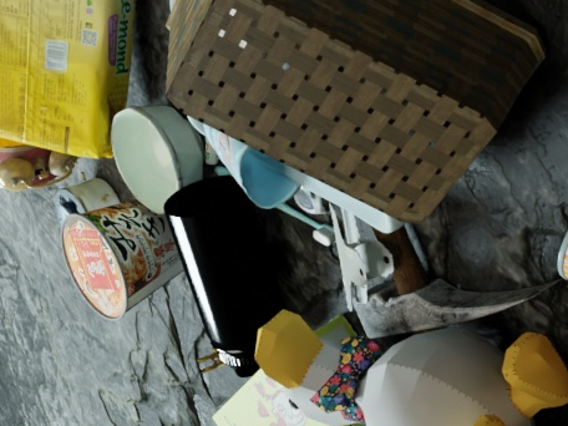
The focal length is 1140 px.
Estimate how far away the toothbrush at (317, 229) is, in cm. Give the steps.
Opposite edges: (218, 166), (333, 243)
Real size across the line of sight ≈ 13.6 cm
Size in the image = √((333 - 218)² + (243 - 166)²) = 138 px
Depth = focal length · real size / size in the image = 1140 · 13.6 / 138 = 112.3 cm
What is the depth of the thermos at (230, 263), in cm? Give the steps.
Opposite edges: (192, 183), (257, 369)
Real size across the line of sight ≈ 19.9 cm
Size in the image = √((257 - 192)² + (369 - 183)²) = 197 px
Depth = focal length · real size / size in the image = 1140 · 19.9 / 197 = 115.2 cm
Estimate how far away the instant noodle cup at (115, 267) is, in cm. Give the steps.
Opposite edges: (89, 211), (124, 315)
Real size across the line of sight ≈ 12.0 cm
Size in the image = √((124 - 89)² + (315 - 211)²) = 110 px
Depth = focal length · real size / size in the image = 1140 · 12.0 / 110 = 124.4 cm
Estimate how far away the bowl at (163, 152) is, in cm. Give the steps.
Opposite edges: (157, 105), (157, 213)
Real size across the line of sight ≈ 11.2 cm
Size in the image = 213 - 105 = 108 px
Depth = focal length · real size / size in the image = 1140 · 11.2 / 108 = 118.2 cm
